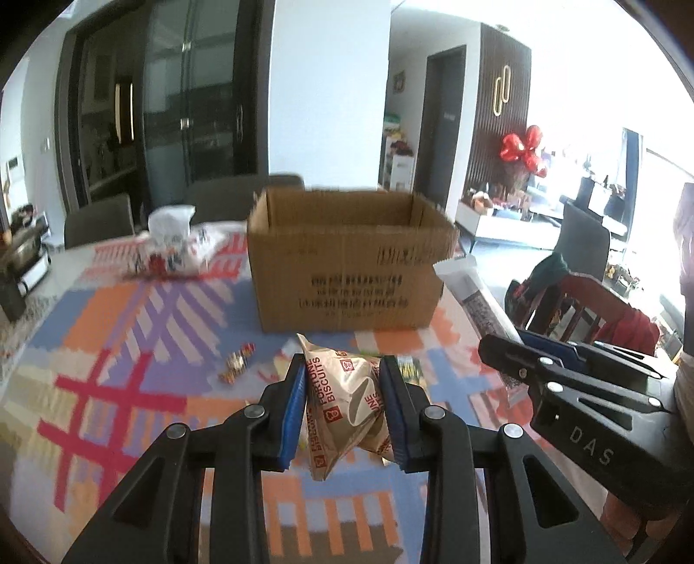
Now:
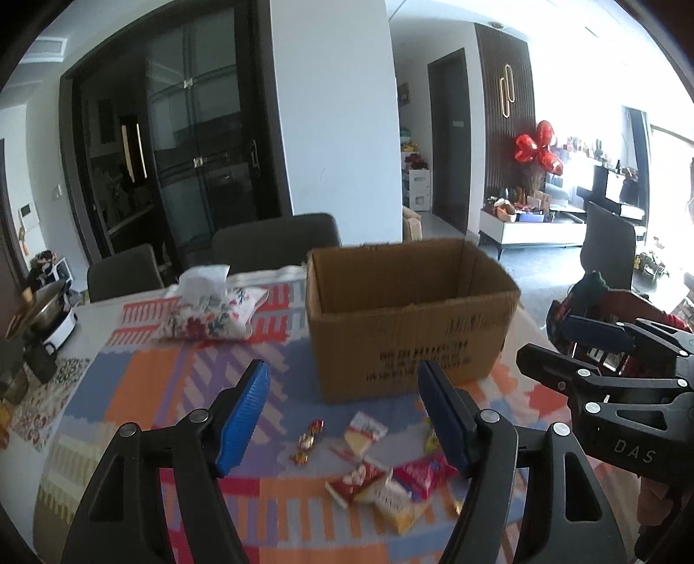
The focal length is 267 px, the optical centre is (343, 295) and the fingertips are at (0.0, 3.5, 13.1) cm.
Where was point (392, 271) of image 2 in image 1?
[341, 215]
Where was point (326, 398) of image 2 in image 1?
[262, 325]
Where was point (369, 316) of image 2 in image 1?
[300, 233]
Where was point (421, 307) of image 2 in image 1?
[351, 230]
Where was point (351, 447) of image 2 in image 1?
[278, 372]
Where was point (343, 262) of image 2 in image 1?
[294, 199]
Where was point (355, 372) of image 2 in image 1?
[289, 297]
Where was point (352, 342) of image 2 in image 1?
[284, 259]
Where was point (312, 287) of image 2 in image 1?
[262, 218]
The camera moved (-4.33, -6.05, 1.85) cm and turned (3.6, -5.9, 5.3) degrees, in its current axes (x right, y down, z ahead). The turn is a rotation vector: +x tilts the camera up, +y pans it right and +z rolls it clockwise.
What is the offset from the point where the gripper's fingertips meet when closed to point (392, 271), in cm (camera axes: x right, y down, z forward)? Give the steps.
In image 1: (341, 215)
Lens distortion: small
Without the rotation = (341, 215) rotated by (-3.6, 5.9, -5.3) degrees = (362, 232)
Shift in y = 232 - 271 = -39 px
Pixels from centre = 232 - 295 = -63 px
Depth = (focal length * move down - pixels from centre * move ahead) / shift = (267 * (-6.05) - (-63) * 1.85) / (-39) = (-1615.35 - (-116.55)) / (-39) = -1498.8 / (-39) = 38.4 cm
Right of the camera = (x - centre x) * depth / focal length = (392 - 343) * 38.4 / 267 = 7.0 cm
Down from the camera = (y - centre y) * depth / focal length = (271 - 295) * 38.4 / 267 = -3.5 cm
From the fingertips = (right, down, depth) - fingertips = (7.0, -3.5, 38.4) - (0.0, 3.5, 13.1) = (7.0, -7.0, 25.3) cm
If I closed now, would that point be between the fingertips? no
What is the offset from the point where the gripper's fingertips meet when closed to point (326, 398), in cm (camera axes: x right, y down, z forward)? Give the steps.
In image 1: (262, 325)
Lens distortion: too large to triangulate
Depth ≈ 31.1 cm
Right of the camera ≈ -2.1 cm
Down from the camera ≈ 12.7 cm
From the fingertips = (right, down, depth) - fingertips = (-2.1, 12.7, 31.1) - (0.0, 3.5, 13.1) = (-2.1, 9.2, 18.0) cm
If I closed now, would that point be between the fingertips? no
